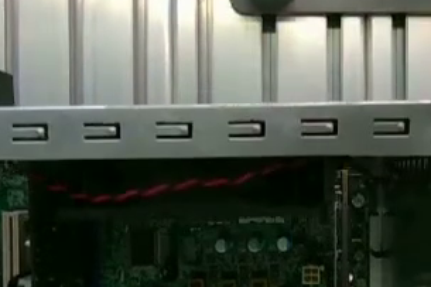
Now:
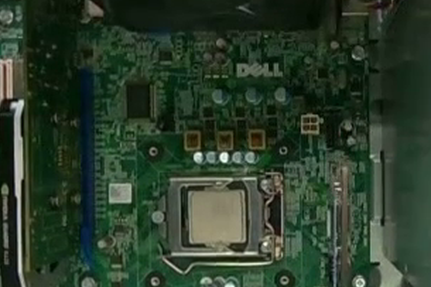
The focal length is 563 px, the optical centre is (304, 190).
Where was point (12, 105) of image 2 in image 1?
[19, 282]
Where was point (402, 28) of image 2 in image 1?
[401, 209]
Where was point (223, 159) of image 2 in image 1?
out of view
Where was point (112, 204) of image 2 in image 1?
out of view
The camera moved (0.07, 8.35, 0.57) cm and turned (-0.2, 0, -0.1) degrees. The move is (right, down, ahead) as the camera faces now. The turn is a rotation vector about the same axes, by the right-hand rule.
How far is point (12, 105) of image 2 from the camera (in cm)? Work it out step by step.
In image 1: (19, 282)
Lens distortion: small
With the camera's turn undone = (19, 282) rotated by (0.2, 0, 0.1) degrees = (19, 279)
Disparity in y = 279 − 105 = 174 px
Pixels from centre = 279 − 190 = 89 px
Depth = (focal length × move down − pixels from centre × move ahead) ÷ disparity = (563 × 8.35 − 89 × 0.57) ÷ 174 = (4701.05 − 50.73) ÷ 174 = 4650.32 ÷ 174 = 26.7 cm
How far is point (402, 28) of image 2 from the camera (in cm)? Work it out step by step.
In image 1: (401, 209)
Lens distortion: small
With the camera's turn undone = (401, 209) rotated by (0.2, 0, 0.1) degrees = (401, 207)
Disparity in y = 207 − 28 = 179 px
Pixels from centre = 207 − 190 = 17 px
Depth = (focal length × move down − pixels from centre × move ahead) ÷ disparity = (563 × 8.35 − 17 × 0.57) ÷ 179 = (4701.05 − 9.69) ÷ 179 = 4691.36 ÷ 179 = 26.2 cm
